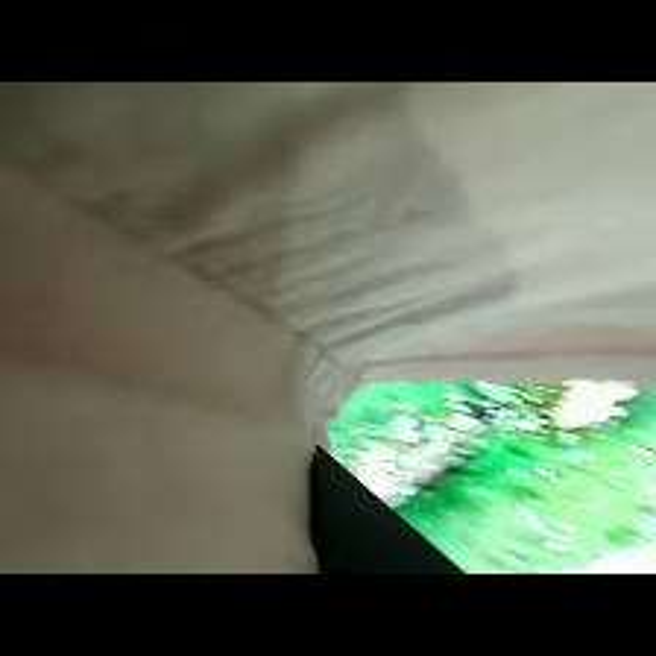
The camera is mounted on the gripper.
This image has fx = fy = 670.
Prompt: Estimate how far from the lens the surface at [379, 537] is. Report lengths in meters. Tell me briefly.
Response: The distance between the lens and the surface at [379, 537] is 0.111m.

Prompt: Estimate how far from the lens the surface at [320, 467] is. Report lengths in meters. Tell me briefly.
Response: The distance between the lens and the surface at [320, 467] is 0.146m.

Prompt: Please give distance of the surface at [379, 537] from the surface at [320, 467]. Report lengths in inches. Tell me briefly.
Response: The vector from the surface at [379, 537] to the surface at [320, 467] has a length of 1.4in.

